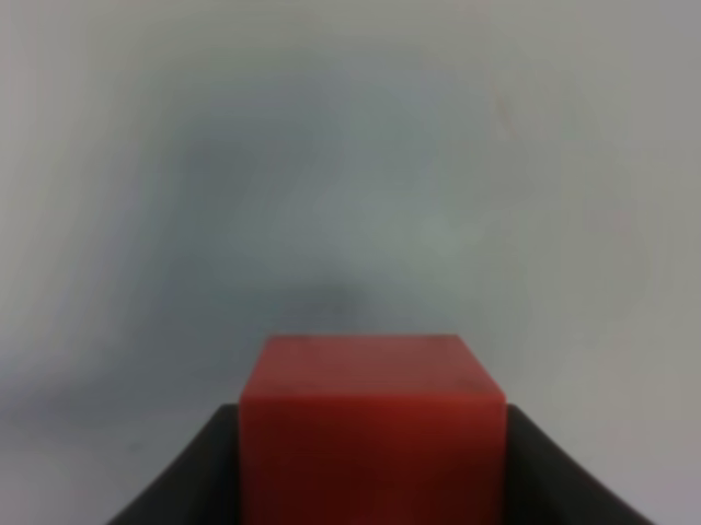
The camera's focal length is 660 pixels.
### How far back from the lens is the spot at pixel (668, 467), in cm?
21.7 centimeters.

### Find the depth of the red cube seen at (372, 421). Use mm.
97 millimeters.

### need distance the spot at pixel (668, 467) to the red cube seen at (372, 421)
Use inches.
6.3 inches.

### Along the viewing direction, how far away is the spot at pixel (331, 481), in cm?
9.7 centimeters.

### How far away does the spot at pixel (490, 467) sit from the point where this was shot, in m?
0.100 meters.

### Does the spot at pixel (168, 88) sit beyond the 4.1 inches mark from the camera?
Yes.

